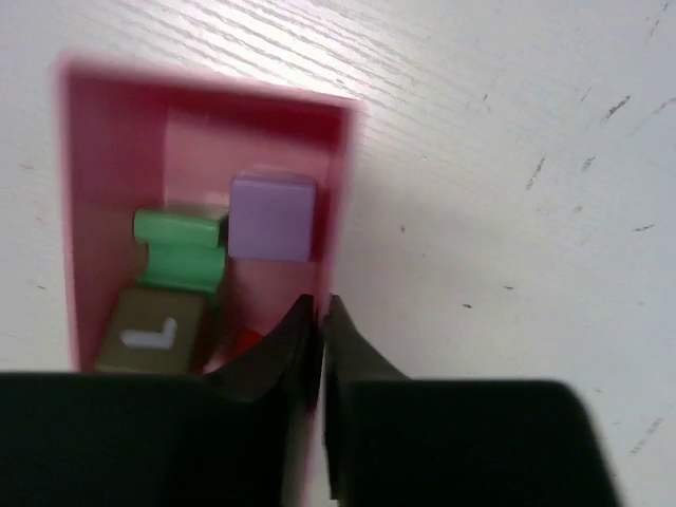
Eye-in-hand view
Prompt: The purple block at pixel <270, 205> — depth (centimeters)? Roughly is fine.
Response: Roughly 14 cm.

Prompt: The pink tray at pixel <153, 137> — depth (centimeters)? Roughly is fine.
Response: Roughly 16 cm.

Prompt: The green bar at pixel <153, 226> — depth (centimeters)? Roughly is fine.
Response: Roughly 15 cm.

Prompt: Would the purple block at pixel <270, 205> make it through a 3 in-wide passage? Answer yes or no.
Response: Yes.

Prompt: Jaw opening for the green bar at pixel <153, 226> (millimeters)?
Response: Roughly 11 mm.

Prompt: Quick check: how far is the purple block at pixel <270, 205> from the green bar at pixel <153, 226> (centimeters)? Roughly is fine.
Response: Roughly 5 cm.

